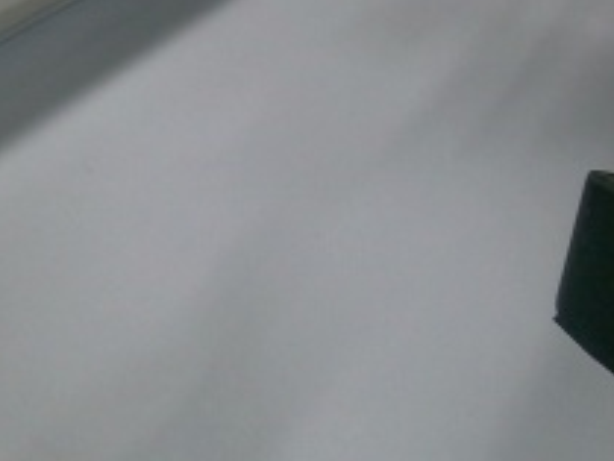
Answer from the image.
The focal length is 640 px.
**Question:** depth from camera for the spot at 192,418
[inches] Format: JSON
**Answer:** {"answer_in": 6.8}

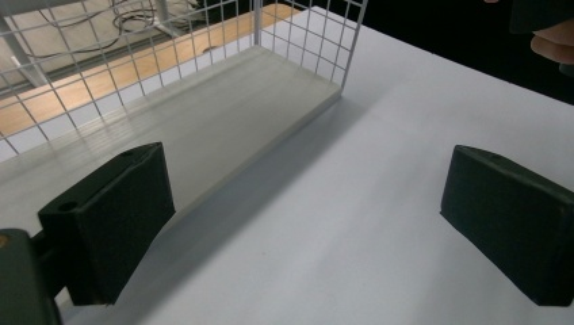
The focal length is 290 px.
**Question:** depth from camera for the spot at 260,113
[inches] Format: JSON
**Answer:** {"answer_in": 13.0}

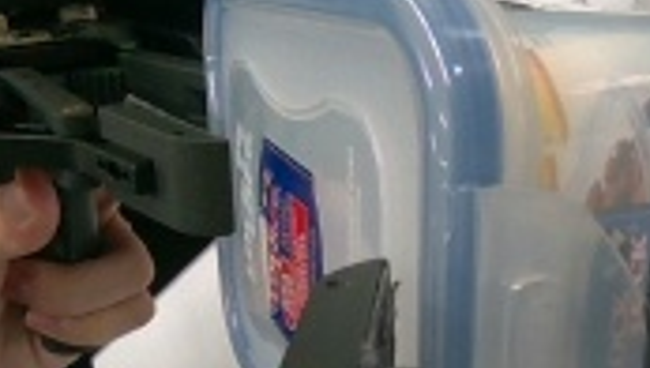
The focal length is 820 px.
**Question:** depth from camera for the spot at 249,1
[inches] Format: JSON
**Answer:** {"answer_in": 6.7}

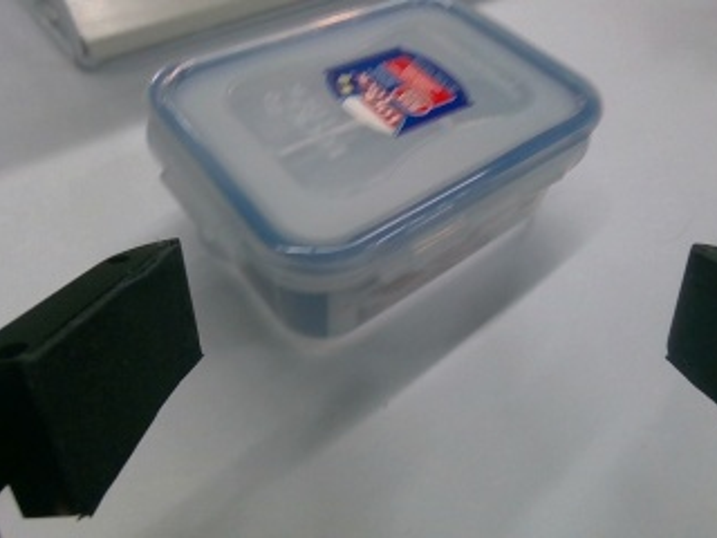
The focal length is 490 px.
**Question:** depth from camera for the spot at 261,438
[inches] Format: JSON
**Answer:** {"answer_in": 5.3}

